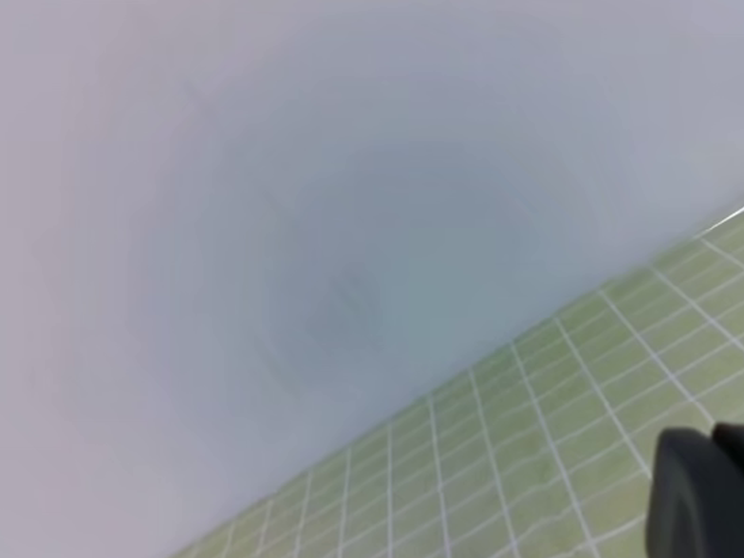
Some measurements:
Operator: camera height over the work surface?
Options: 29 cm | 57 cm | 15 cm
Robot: 29 cm
